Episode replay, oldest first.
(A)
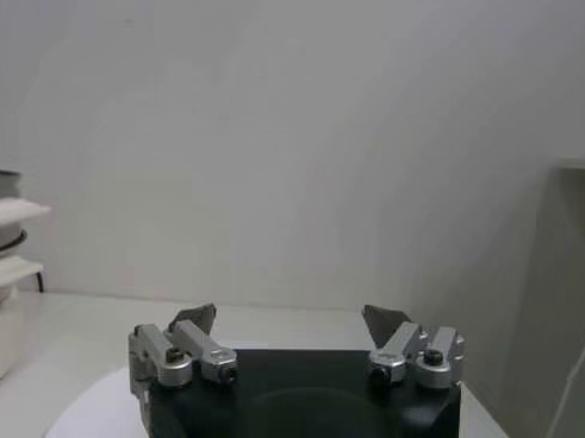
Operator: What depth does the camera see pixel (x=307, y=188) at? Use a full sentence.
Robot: The distance from the camera to pixel (x=307, y=188) is 25.4 inches.
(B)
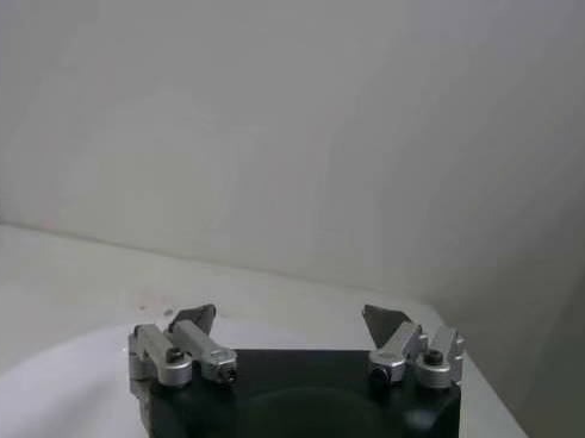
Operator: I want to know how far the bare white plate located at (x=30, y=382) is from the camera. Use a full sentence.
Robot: The camera sees the bare white plate located at (x=30, y=382) at a depth of 10.0 inches.
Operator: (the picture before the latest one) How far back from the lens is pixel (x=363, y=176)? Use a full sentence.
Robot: The depth of pixel (x=363, y=176) is 25.3 inches.
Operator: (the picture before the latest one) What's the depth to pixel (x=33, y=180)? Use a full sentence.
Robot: The picture puts pixel (x=33, y=180) at a depth of 25.1 inches.
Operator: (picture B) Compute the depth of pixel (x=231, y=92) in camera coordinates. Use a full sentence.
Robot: The picture puts pixel (x=231, y=92) at a depth of 19.5 inches.
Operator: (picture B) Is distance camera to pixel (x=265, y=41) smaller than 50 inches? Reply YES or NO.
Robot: YES
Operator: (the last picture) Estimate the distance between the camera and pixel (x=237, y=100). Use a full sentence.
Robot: Relative to the camera, pixel (x=237, y=100) sits at a depth of 19.6 inches.
